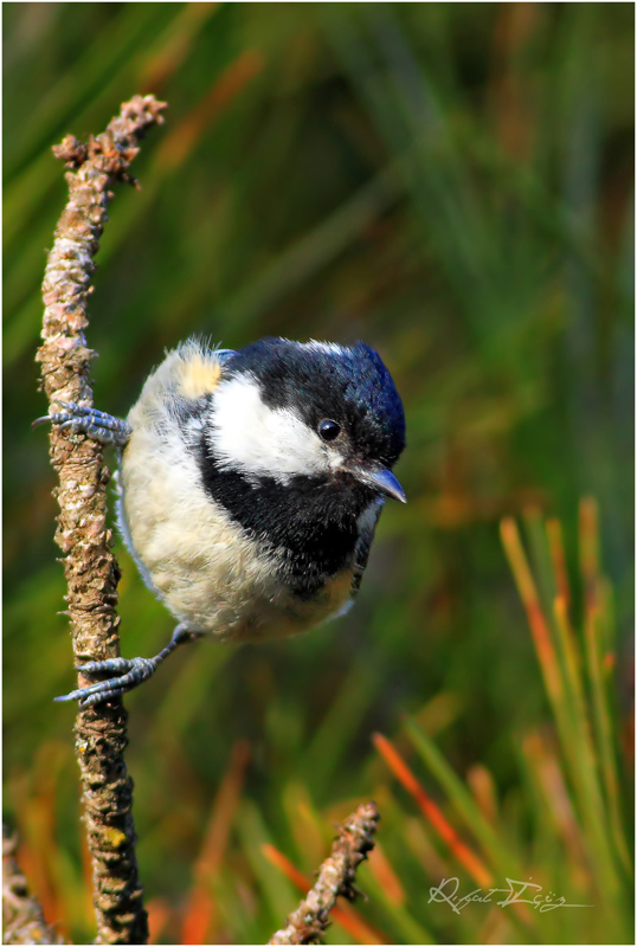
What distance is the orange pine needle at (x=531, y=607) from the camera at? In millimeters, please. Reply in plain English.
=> The range from the camera to the orange pine needle at (x=531, y=607) is 213 mm.
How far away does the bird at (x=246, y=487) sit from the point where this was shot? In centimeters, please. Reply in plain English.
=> From the viewpoint of this photo, the bird at (x=246, y=487) is 23.4 cm away.
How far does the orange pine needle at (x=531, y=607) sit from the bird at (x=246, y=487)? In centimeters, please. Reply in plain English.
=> The actual distance between the bird at (x=246, y=487) and the orange pine needle at (x=531, y=607) is close to 5.1 cm.
